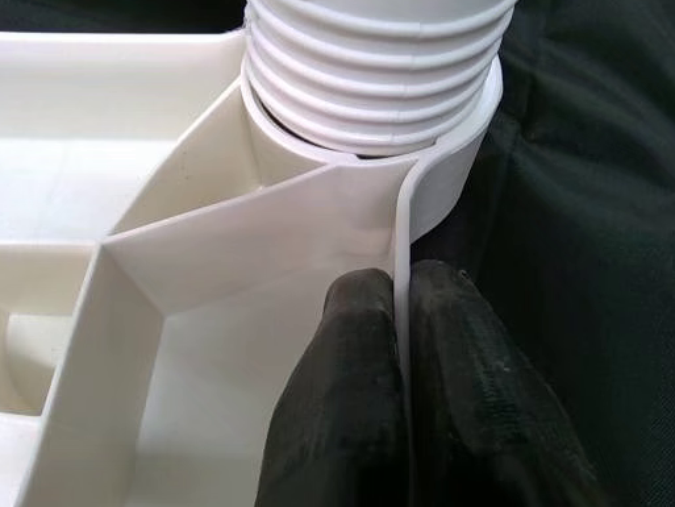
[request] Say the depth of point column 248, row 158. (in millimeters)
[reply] Around 143 millimeters.
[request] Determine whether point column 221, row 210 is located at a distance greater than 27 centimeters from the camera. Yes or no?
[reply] No.
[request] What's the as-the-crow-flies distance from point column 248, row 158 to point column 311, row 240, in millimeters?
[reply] Best guess: 30 millimeters.
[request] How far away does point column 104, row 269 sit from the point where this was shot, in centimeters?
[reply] I'd estimate 12 centimeters.
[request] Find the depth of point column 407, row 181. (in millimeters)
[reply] Around 107 millimeters.
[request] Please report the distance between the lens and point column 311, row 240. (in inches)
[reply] Estimated at 5 inches.
